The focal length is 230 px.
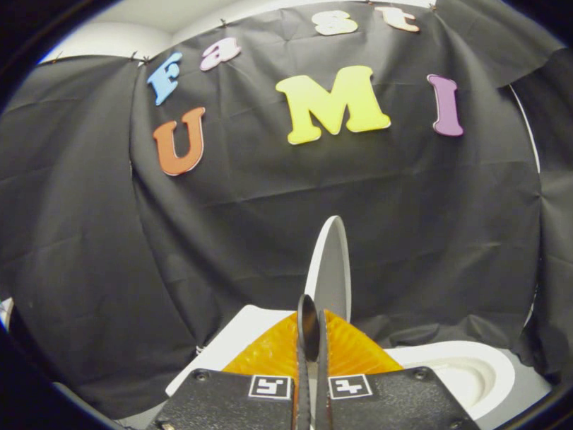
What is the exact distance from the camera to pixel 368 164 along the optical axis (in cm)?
76.9

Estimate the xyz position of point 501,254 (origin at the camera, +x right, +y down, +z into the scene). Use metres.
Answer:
(0.903, 0.187, 0.623)

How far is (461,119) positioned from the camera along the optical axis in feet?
1.97

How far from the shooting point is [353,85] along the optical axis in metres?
0.69

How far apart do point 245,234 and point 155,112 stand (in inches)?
35.13

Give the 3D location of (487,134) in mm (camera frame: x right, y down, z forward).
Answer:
(763, -385, 565)

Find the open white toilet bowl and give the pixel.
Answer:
(471,376)

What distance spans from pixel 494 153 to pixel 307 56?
0.88 metres

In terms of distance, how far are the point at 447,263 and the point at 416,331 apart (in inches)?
18.42

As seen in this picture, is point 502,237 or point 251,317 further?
point 502,237

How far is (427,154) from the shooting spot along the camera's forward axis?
69.3 cm

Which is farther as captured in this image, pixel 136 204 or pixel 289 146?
pixel 136 204

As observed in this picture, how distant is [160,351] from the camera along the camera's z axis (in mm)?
992

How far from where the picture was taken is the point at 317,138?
0.80 meters

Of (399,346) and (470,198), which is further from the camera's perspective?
(399,346)

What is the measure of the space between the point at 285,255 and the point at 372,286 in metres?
0.41

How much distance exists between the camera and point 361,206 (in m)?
0.81

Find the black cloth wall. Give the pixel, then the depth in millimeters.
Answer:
(407, 213), 772 millimeters

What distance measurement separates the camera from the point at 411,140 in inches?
27.46

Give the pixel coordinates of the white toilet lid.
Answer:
(331, 260)
